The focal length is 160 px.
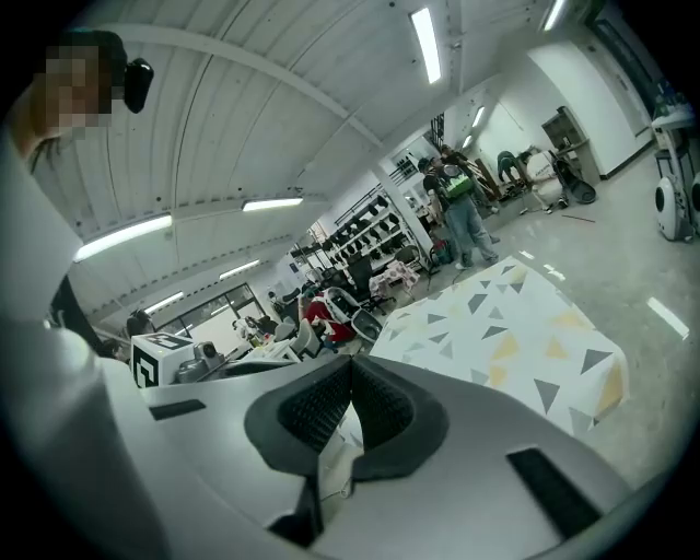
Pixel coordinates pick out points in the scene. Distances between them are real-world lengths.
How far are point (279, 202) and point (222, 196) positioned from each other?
939 mm

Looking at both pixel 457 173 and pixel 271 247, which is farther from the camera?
pixel 271 247

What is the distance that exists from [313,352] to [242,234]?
339.7cm

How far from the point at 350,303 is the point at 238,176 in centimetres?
241.9

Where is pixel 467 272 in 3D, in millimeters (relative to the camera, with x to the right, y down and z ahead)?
(1658, -3, 2089)

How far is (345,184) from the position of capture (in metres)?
3.910

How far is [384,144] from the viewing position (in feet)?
10.113

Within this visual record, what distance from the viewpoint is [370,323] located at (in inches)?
80.32

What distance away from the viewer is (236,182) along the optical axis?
2.000m

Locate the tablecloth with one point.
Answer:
(514, 329)

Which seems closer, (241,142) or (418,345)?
(418,345)

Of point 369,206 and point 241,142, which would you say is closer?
point 241,142

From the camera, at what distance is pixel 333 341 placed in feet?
6.609

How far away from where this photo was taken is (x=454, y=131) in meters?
3.845

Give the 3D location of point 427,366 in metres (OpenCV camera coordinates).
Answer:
(0.225, 0.280, 0.430)

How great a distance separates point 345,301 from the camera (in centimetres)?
206.4

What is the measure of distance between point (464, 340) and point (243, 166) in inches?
112.82

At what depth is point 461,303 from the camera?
0.593 meters
